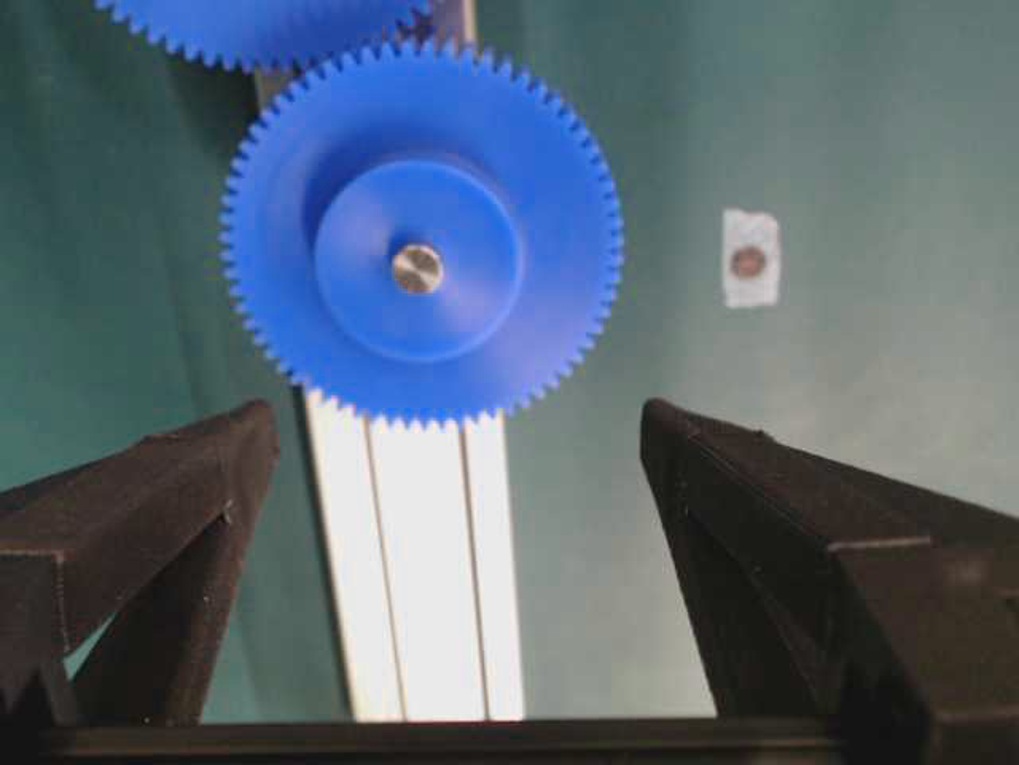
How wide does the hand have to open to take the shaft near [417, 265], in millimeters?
approx. 12 millimeters
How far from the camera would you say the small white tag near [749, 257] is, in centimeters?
approx. 33.2 centimeters
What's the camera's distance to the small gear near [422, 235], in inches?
approx. 9.8 inches
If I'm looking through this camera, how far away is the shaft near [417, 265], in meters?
approx. 0.250 meters
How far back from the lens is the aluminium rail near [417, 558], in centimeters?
approx. 36.1 centimeters
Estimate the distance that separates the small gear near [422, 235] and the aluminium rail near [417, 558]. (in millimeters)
approx. 150 millimeters
